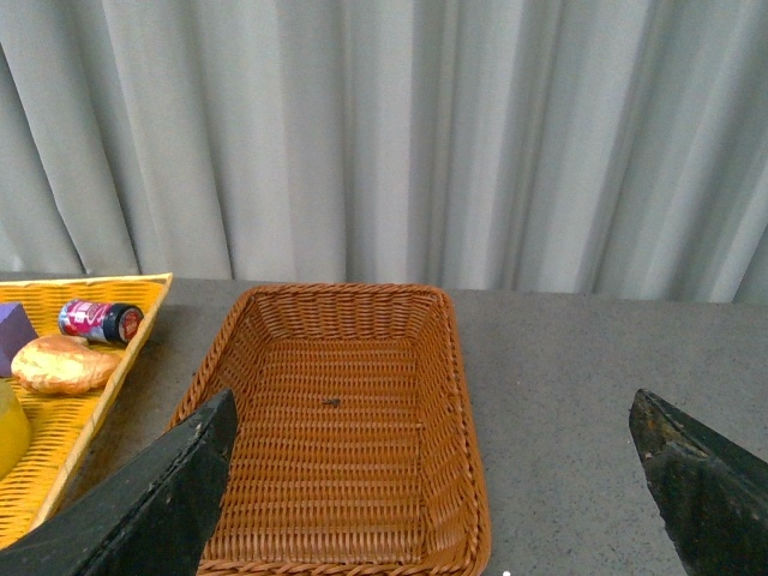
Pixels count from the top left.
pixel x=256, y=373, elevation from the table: 0.017 meters
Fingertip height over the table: 0.277 meters
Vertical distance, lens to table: 0.346 meters
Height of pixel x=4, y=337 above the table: 0.056 meters
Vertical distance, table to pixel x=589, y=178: 0.173 meters
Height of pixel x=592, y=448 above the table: 0.000 meters
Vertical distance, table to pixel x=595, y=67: 0.303 meters
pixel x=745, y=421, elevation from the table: 0.000 meters
